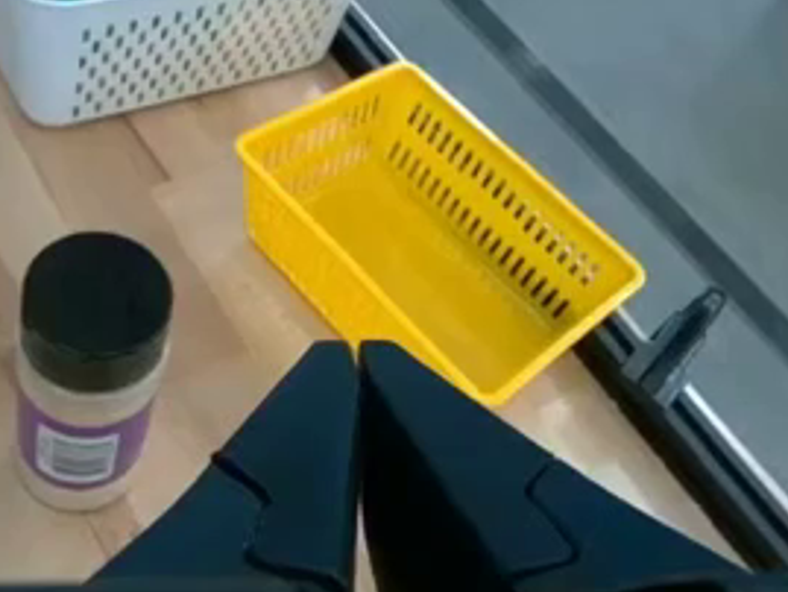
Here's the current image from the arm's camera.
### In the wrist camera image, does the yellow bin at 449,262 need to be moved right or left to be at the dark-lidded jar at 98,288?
left

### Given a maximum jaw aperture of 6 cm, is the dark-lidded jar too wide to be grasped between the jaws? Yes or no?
no

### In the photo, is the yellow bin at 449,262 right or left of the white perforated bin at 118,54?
right

